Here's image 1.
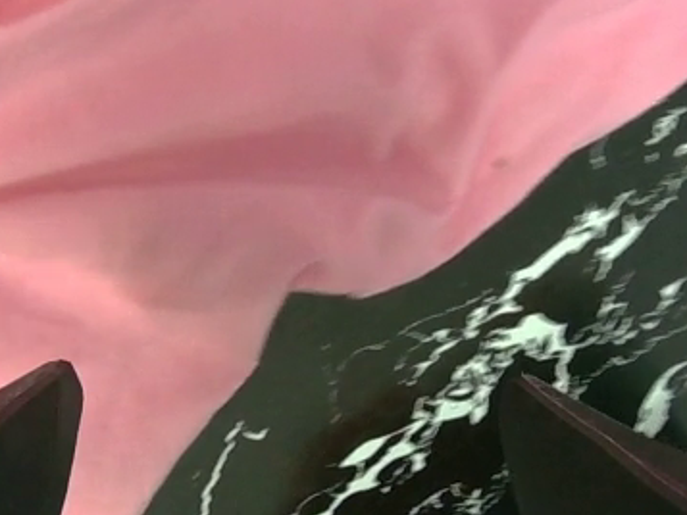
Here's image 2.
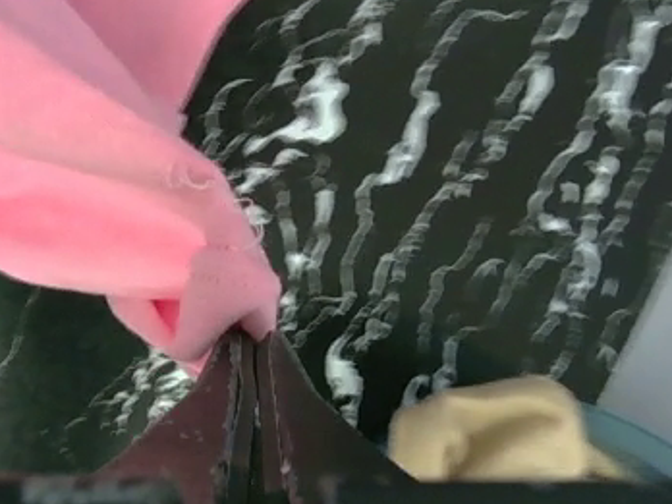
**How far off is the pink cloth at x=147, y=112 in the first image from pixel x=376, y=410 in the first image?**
5 inches

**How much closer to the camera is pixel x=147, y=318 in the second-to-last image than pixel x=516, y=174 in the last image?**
10 inches

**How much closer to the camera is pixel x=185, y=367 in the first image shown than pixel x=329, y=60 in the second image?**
7 inches

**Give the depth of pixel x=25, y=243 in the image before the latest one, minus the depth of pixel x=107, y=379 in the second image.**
-8 inches

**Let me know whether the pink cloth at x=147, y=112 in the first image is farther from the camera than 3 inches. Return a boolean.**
True

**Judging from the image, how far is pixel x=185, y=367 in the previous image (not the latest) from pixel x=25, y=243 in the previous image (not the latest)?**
2 inches

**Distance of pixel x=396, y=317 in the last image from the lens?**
16 inches

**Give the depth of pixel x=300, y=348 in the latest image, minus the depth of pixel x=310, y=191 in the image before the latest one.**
8 inches

